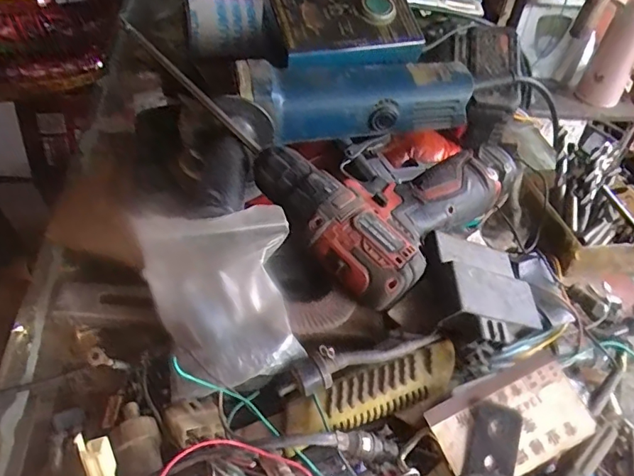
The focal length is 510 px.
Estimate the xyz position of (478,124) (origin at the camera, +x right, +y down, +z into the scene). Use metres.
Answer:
(0.164, -0.115, 0.516)

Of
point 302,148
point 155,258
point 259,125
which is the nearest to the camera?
point 155,258

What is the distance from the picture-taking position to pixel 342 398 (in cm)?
31.1

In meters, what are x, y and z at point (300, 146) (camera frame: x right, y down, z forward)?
(-0.015, -0.085, 0.475)

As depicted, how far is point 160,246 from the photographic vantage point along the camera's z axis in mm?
336

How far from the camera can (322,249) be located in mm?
357

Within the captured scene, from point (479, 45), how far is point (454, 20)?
0.365 feet

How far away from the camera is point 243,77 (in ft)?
1.42

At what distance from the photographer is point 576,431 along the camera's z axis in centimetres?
30.0

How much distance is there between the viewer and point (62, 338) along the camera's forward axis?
0.35 metres

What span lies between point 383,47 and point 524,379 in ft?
1.07

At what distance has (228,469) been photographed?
27.4cm

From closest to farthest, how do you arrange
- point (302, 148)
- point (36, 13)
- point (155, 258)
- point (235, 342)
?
point (235, 342) < point (155, 258) < point (302, 148) < point (36, 13)

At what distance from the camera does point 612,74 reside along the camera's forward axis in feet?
5.82

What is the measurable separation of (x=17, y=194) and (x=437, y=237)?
1081 mm

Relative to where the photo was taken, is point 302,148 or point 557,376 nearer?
point 557,376

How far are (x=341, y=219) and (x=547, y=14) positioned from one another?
5.972 ft

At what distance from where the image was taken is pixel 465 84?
0.46 metres

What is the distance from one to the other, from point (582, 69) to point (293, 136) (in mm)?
1952

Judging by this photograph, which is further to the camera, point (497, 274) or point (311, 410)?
point (497, 274)

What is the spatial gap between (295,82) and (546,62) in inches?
71.43

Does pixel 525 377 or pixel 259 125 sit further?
pixel 259 125

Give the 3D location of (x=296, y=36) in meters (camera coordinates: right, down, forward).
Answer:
(-0.020, -0.192, 0.487)
